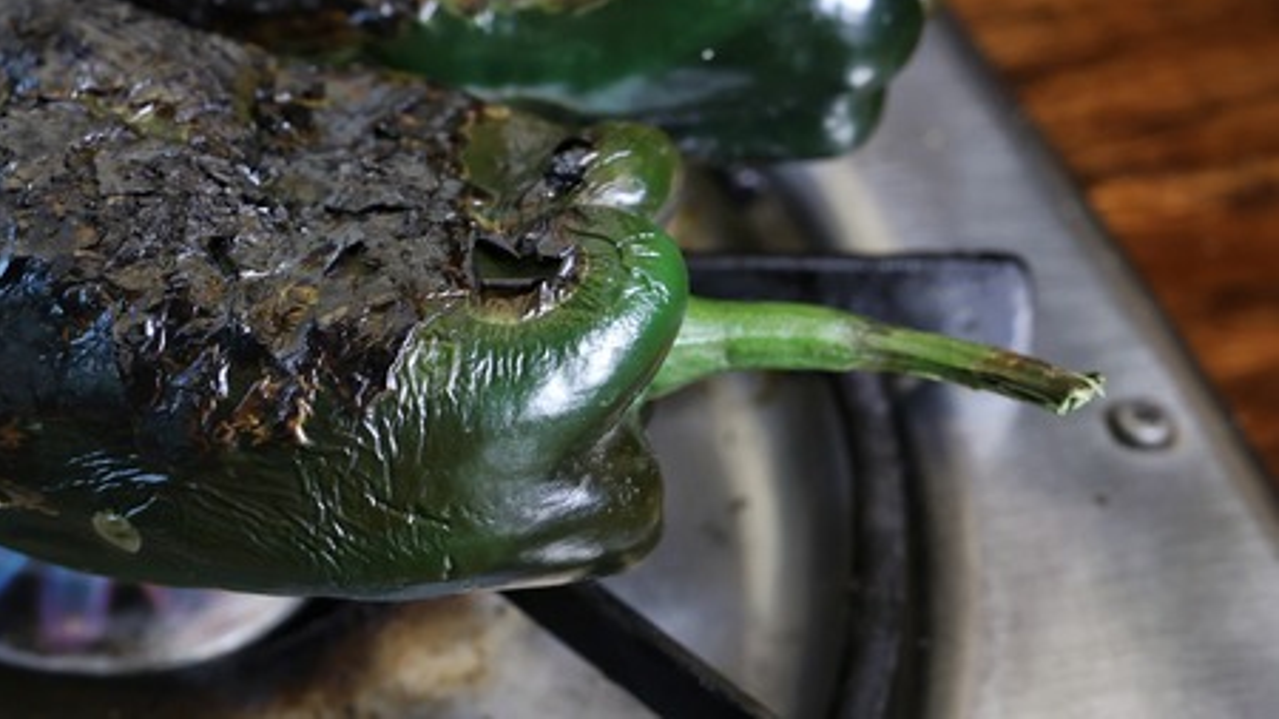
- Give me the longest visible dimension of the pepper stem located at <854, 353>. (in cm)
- Best guess, 3.5 cm.
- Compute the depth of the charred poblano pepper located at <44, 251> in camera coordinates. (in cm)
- Maybe 28.6 cm.
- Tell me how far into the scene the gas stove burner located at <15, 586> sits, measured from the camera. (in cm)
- The gas stove burner located at <15, 586> sits about 32.8 cm away.
